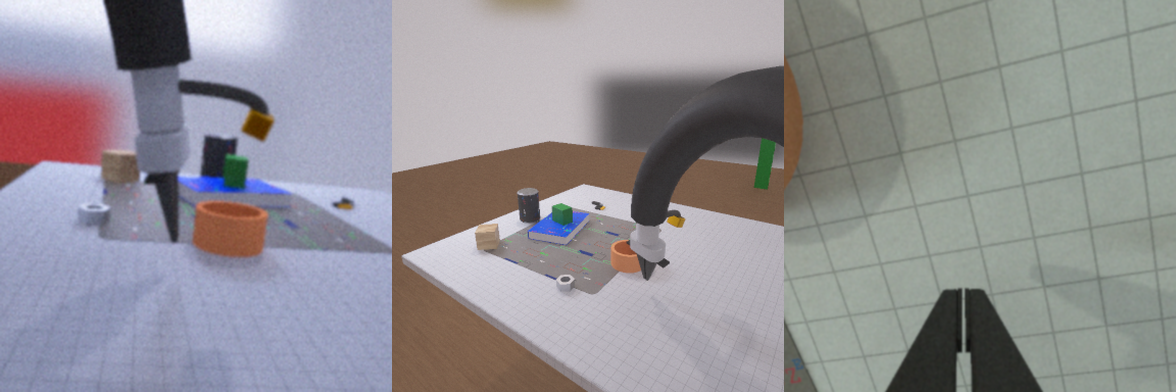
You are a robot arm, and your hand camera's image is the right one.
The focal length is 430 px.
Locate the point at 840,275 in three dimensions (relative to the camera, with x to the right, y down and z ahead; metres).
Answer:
(-0.058, 0.033, 0.174)

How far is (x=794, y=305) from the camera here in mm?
180

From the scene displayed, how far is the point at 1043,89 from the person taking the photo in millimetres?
146

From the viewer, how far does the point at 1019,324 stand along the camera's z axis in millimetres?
171

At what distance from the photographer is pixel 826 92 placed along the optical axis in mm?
154

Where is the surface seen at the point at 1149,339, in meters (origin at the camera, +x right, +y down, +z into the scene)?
(0.066, 0.056, 0.167)

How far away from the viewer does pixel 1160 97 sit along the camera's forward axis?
143 mm

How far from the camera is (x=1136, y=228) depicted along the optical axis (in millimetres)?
156

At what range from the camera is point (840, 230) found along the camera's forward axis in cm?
16.8

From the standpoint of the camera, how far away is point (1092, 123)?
14.8 cm

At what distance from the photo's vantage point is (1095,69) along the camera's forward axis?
14.3 cm

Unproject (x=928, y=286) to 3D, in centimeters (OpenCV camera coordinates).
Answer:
(-2.1, 3.7, 17.1)
